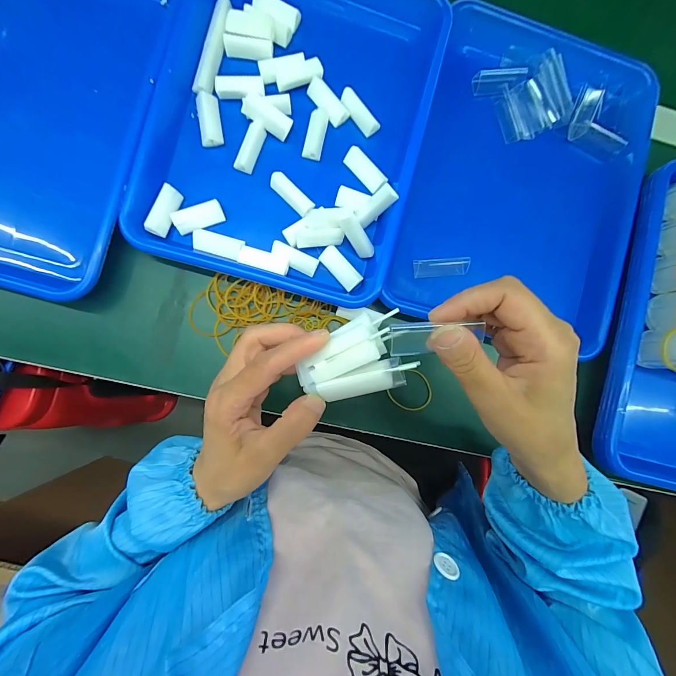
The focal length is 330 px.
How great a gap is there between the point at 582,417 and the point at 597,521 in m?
0.171

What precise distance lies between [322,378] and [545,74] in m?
0.403

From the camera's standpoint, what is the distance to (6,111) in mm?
330

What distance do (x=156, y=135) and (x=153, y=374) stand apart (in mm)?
223

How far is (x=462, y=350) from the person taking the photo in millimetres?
174

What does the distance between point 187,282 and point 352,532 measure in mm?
269

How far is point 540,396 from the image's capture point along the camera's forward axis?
0.176 meters

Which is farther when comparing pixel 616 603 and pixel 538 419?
pixel 616 603

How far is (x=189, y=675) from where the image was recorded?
0.510ft

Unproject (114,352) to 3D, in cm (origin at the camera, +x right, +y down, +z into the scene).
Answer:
(-21.5, 1.4, 31.8)

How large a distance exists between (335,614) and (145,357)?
266 millimetres

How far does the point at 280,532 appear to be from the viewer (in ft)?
0.787

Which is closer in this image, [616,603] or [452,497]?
[616,603]

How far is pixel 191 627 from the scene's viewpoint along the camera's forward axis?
0.577ft

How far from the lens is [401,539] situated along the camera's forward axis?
0.256 m

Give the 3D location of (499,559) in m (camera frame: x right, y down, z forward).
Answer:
(0.152, 0.208, 0.301)

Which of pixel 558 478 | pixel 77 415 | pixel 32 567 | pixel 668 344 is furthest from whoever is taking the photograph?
pixel 77 415

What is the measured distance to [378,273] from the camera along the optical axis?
31.5 centimetres

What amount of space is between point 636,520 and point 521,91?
739 millimetres

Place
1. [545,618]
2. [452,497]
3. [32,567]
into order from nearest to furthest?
[545,618], [32,567], [452,497]

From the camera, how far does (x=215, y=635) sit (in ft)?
0.565

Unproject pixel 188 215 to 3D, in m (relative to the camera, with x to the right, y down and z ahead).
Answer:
(-0.141, -0.115, 0.316)
